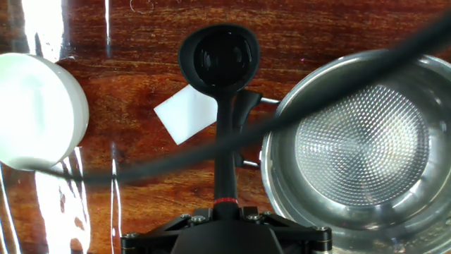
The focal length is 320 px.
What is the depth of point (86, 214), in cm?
60.3
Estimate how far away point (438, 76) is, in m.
0.392
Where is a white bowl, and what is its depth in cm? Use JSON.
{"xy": [44, 111], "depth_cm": 56.3}
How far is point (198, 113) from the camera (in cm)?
49.4
